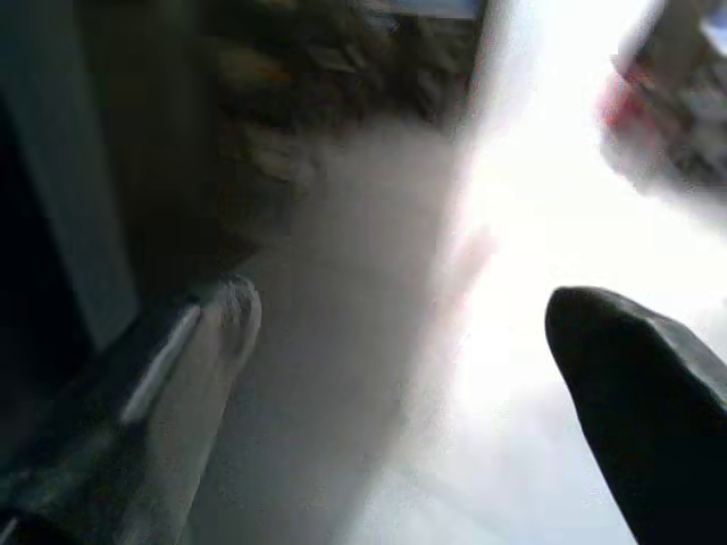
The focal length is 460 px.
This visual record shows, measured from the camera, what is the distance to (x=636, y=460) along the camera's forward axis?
73 millimetres

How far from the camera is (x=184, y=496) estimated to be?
0.231 ft

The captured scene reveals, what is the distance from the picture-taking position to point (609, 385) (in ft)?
0.264

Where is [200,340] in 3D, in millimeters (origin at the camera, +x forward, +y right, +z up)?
(75, -27, -12)

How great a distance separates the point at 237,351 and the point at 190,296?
0.066 feet

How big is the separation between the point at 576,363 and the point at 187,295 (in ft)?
0.245

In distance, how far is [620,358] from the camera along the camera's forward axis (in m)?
0.078

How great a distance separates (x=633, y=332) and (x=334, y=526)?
85.2cm

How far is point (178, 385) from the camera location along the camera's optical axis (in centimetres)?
6.8

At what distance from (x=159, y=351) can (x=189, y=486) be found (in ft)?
0.077

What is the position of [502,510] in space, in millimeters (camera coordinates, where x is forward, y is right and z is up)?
(855, 256, -452)

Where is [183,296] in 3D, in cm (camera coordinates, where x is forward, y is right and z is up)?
(7.4, -2.9, -0.5)

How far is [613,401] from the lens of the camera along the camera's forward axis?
79 millimetres

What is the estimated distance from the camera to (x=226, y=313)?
0.084 m

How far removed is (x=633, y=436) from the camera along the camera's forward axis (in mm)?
74

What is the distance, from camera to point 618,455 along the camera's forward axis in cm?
7.7

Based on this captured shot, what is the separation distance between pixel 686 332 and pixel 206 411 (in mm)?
79

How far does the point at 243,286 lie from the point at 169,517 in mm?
43
